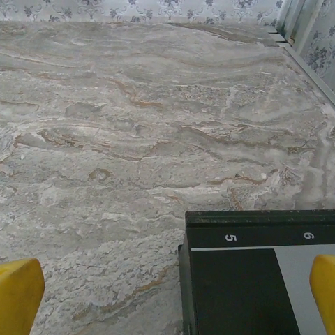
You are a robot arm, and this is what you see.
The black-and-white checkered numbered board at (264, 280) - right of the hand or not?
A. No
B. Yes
B
